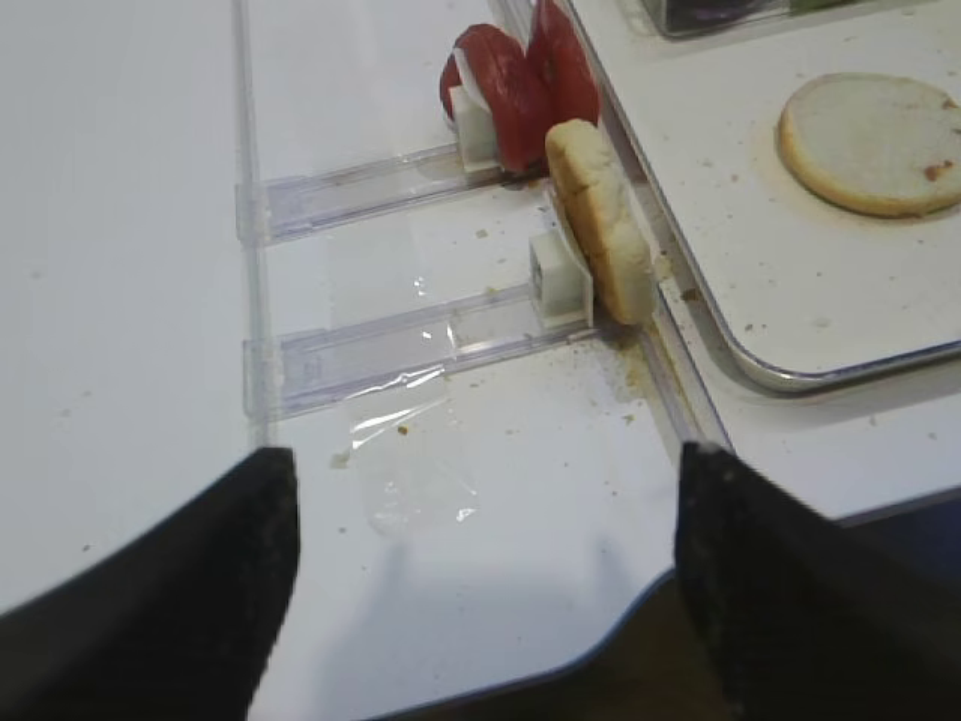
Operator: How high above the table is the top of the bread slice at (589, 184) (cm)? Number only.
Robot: 9.3
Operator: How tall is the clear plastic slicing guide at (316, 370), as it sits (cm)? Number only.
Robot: 4.5
